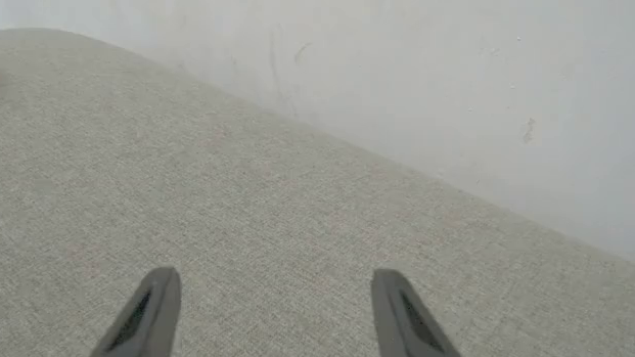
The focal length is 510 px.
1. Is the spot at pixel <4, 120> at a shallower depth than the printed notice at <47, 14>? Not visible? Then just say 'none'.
none
2. Find the plain pale wall. Give the pixel, then the depth in centimetres. Not visible? Then just say 'none'.
<445, 4>, 40.8 centimeters
3. Estimate the camera's range to the spot at pixel <339, 244>. I need it in centimetres.
~25.2 centimeters
